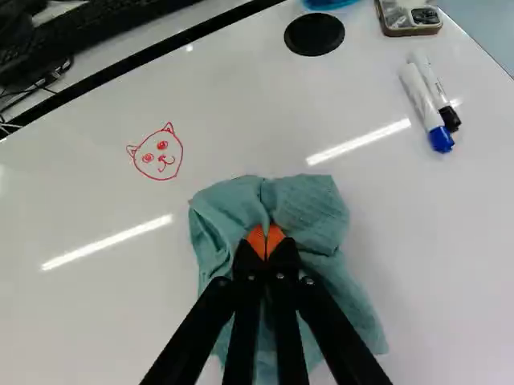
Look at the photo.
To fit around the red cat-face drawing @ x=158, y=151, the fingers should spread seven centimetres.
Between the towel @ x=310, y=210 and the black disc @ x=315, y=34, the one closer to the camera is the towel.
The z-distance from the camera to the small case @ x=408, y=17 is twenty-six centimetres.
